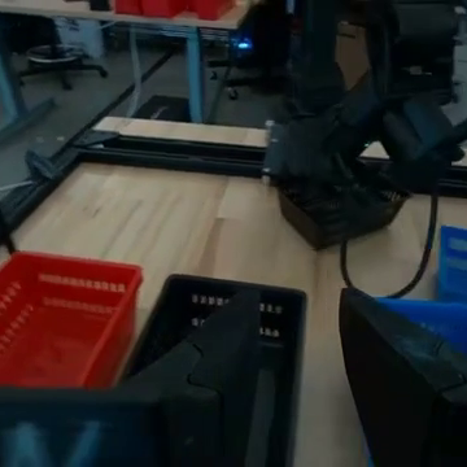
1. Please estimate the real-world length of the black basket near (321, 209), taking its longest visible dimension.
13.9 cm
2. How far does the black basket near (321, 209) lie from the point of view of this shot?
50.9 cm
